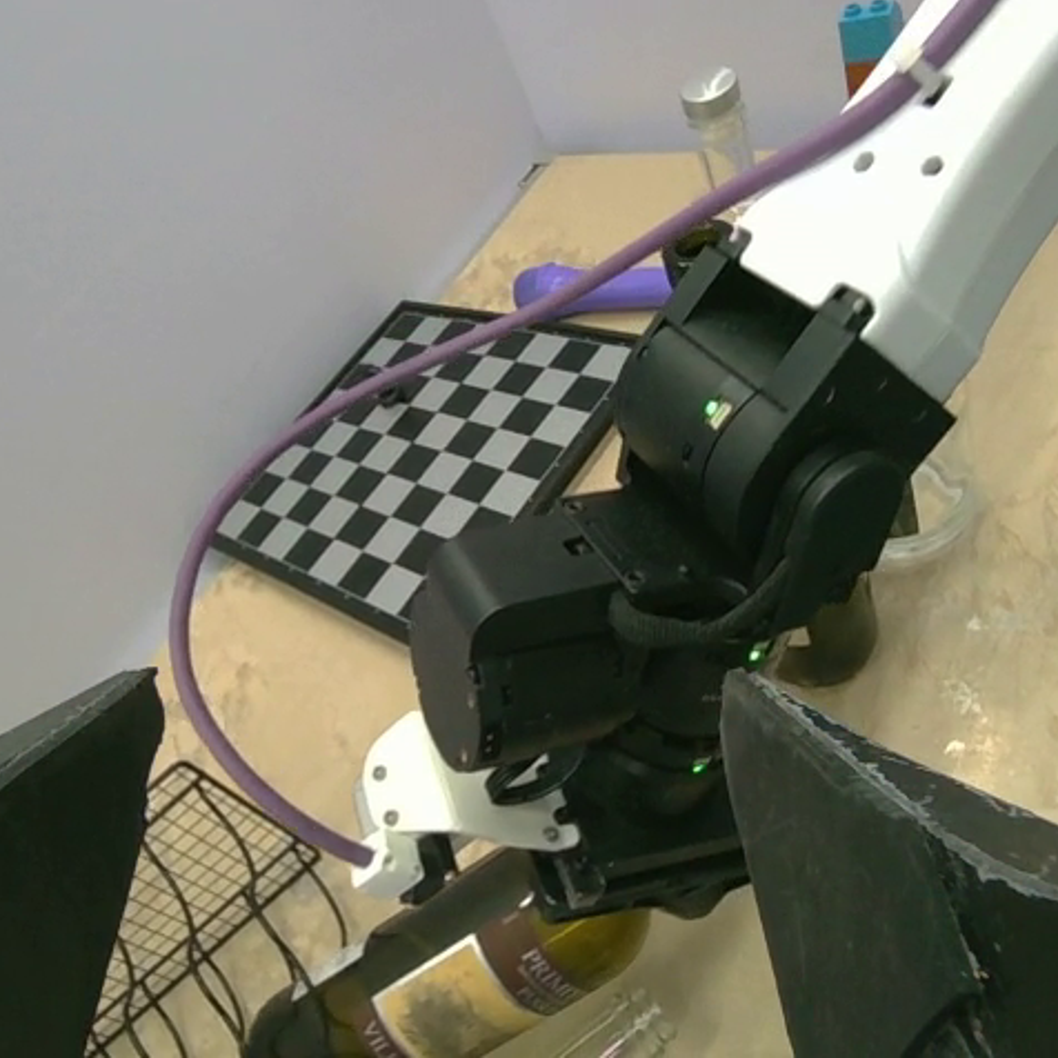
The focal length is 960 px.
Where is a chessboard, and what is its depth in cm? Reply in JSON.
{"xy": [452, 456], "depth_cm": 78.2}
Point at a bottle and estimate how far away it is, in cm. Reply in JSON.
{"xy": [465, 970], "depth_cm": 41.4}
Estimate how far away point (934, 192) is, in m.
0.229
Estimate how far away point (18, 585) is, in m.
0.749
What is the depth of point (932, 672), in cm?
53.0
